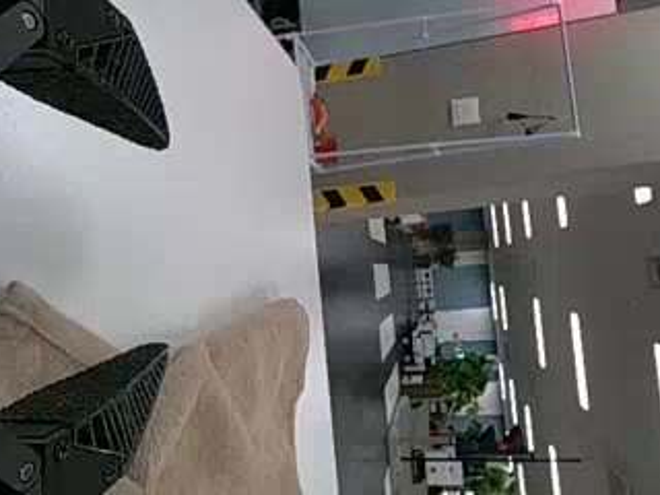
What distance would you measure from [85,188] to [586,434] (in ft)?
23.04

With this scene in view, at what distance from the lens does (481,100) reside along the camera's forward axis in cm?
204.4

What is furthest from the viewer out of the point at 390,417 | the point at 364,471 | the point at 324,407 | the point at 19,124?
the point at 390,417

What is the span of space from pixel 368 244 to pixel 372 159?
4304mm

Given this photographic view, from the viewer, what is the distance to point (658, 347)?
3.58 metres

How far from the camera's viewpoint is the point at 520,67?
2.01 metres

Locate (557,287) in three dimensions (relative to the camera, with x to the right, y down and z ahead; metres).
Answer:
(3.393, 0.599, 6.560)

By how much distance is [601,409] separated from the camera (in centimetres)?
517.8

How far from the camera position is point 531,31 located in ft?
6.61

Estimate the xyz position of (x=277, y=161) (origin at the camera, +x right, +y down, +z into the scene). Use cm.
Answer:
(-6.1, -9.9, 51.9)

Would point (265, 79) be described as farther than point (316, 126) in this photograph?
No

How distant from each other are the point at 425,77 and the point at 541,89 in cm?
52.3

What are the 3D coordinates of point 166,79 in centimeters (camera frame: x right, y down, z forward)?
(-11.6, -11.9, 31.6)

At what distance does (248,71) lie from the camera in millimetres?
460

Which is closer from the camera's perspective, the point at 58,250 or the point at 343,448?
the point at 58,250

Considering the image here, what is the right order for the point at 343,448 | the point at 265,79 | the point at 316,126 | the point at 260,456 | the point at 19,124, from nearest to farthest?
the point at 19,124 → the point at 260,456 → the point at 265,79 → the point at 316,126 → the point at 343,448

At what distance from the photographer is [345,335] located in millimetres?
4509

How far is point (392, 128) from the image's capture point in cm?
213.9

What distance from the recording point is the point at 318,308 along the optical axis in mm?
621

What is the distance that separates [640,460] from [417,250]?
7.44 m

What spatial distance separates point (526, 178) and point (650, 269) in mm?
2418

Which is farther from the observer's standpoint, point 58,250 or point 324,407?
point 324,407

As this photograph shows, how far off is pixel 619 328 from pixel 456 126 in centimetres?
358.5
